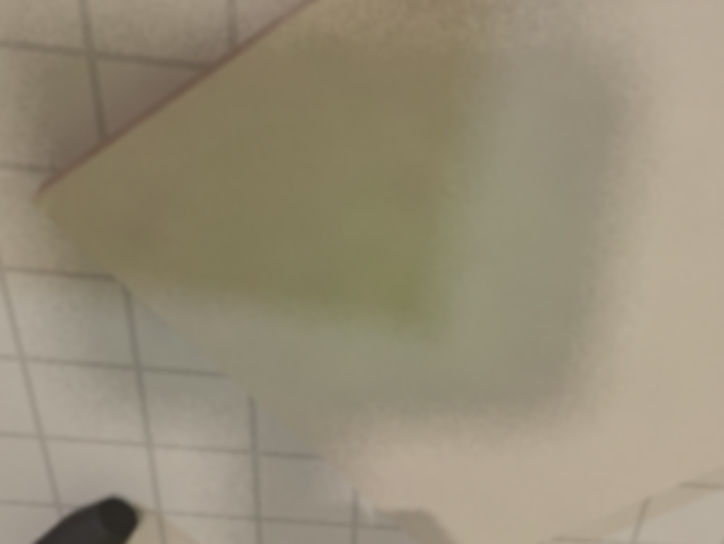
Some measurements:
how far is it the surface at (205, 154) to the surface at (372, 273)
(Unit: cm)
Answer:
approximately 2.2 cm
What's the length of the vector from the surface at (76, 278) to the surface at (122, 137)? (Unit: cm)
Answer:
approximately 2.3 cm
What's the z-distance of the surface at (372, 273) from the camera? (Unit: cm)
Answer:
approximately 11.5 cm
